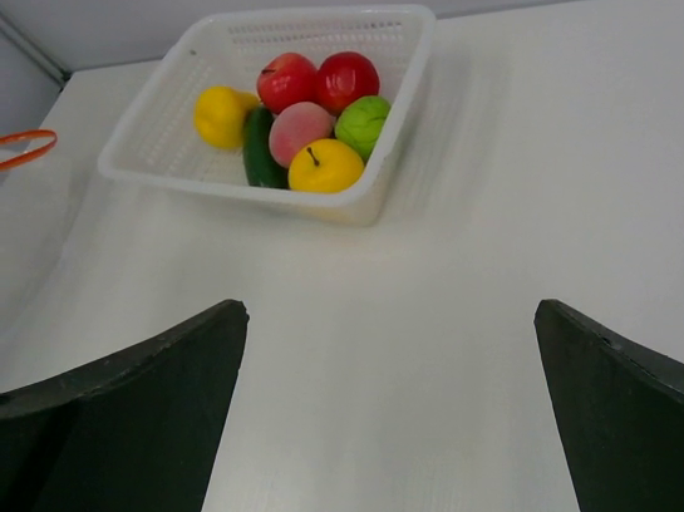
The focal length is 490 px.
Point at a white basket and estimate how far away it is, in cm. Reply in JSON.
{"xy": [154, 148], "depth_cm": 59.4}
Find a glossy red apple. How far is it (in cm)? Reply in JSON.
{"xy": [285, 83], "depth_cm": 57.7}
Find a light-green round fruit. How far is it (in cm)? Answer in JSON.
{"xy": [360, 123], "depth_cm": 51.6}
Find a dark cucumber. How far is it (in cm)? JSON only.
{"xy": [264, 173], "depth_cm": 54.9}
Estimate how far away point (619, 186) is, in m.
0.474
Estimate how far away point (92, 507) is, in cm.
7.5
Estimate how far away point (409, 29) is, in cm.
54.1
